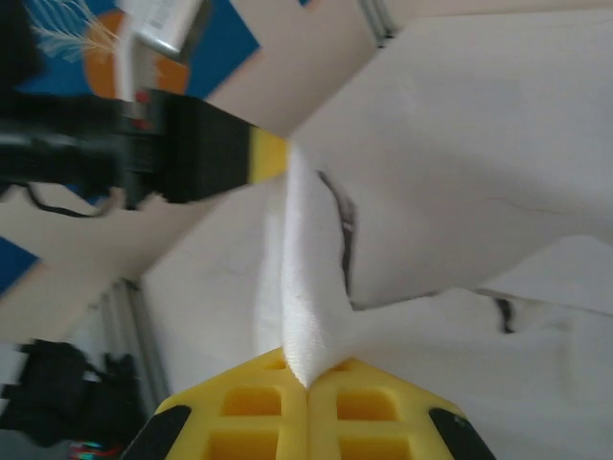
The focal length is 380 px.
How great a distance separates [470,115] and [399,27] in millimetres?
389

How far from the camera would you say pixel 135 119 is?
0.200 metres

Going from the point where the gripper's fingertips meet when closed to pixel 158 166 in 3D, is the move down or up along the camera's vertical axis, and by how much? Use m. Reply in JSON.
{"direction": "up", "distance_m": 0.070}

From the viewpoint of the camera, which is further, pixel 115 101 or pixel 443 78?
pixel 443 78

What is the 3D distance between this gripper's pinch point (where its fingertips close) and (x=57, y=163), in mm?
203

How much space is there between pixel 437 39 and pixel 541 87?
0.794ft

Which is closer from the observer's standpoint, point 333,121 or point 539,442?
point 539,442

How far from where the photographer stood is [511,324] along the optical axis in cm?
26.9

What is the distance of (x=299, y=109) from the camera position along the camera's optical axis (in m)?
0.764

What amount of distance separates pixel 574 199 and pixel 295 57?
557 mm

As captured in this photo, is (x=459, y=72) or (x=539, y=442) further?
(x=459, y=72)

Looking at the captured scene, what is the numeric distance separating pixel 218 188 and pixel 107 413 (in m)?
0.349

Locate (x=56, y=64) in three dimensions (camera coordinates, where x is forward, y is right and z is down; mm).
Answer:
(539, -359, -239)

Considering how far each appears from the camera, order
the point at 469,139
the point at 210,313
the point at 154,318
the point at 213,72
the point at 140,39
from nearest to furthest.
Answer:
1. the point at 140,39
2. the point at 469,139
3. the point at 210,313
4. the point at 154,318
5. the point at 213,72

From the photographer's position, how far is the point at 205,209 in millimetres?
750

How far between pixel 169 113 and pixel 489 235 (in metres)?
0.297

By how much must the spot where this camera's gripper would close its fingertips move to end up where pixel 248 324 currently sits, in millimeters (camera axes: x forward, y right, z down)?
(361, -69, 80)

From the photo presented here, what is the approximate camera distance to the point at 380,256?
16.12 inches

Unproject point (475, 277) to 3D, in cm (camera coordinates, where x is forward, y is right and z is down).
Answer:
(33.7, 15.3, 4.3)

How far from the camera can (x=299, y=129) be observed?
0.685 metres

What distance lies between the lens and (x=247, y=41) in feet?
2.180

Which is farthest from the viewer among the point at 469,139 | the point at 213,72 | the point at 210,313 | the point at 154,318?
the point at 213,72

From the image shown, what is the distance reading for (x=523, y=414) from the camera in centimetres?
23.6

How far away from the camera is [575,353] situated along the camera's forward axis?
24.6 centimetres

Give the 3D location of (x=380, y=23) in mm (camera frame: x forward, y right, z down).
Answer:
(757, 154, -418)

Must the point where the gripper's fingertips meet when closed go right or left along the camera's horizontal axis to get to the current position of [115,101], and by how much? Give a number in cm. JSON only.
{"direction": "left", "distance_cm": 11.0}

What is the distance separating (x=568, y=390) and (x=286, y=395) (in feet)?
0.814
